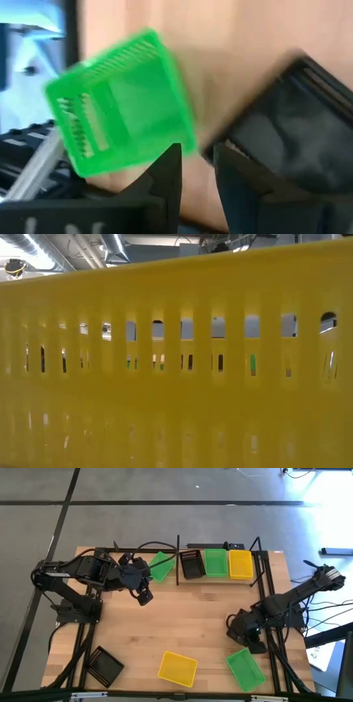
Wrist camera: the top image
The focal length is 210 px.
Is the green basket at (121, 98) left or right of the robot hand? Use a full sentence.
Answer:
With respect to the fingers, the green basket at (121, 98) is located on the left.
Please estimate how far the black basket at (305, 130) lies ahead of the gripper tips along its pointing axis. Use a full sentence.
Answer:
The forward distance from the fingertips along the gripper's axis to the black basket at (305, 130) is 8.7 cm.
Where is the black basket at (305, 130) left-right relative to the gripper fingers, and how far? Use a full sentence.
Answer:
In the left-right direction, the black basket at (305, 130) is displaced from the claw by 10.7 cm right.
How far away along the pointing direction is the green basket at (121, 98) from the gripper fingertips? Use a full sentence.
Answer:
Projected onto the approach axis, the distance from the fingertips to the green basket at (121, 98) comes to 16.1 cm.
